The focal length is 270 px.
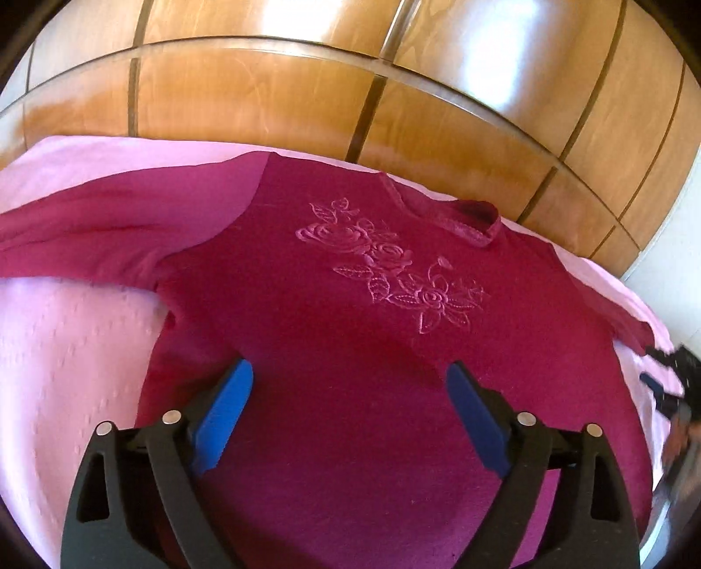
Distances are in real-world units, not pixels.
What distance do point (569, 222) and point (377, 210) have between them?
578 millimetres

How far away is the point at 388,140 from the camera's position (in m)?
0.336

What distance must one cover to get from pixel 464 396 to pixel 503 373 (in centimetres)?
6.5

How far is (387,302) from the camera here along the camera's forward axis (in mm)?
149

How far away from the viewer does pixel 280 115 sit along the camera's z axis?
29.3cm

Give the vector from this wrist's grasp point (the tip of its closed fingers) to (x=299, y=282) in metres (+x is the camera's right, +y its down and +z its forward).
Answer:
(-0.026, -0.040, 0.010)

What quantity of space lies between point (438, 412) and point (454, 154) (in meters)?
0.384

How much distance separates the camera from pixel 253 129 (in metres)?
0.299

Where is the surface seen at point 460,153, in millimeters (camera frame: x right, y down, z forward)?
(171, -218, 356)

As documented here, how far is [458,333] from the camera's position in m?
0.148

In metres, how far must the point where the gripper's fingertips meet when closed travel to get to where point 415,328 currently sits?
0.041

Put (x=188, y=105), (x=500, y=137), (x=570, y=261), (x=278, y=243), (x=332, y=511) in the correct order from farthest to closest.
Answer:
1. (x=570, y=261)
2. (x=500, y=137)
3. (x=188, y=105)
4. (x=278, y=243)
5. (x=332, y=511)

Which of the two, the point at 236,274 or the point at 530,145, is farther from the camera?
the point at 530,145

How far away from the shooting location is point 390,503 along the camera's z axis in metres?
0.082

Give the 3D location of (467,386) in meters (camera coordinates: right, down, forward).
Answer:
(0.044, 0.035, 0.090)

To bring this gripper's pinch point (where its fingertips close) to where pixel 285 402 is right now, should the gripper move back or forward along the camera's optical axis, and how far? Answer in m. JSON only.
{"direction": "back", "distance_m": 0.030}

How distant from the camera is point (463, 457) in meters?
0.099

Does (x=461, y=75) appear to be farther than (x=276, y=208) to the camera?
Yes

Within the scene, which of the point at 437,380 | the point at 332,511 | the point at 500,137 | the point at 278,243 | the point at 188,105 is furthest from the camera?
the point at 500,137

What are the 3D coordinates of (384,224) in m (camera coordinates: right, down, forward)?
(0.026, -0.051, 0.197)

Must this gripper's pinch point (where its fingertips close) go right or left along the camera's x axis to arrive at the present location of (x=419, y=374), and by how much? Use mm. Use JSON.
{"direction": "right", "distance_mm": 34}

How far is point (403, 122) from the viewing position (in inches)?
12.57

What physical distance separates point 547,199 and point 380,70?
1.367 ft

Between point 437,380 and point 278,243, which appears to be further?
point 278,243

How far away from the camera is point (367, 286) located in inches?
5.96

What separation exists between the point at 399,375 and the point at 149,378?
0.115 metres

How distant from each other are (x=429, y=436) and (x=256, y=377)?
0.079 metres
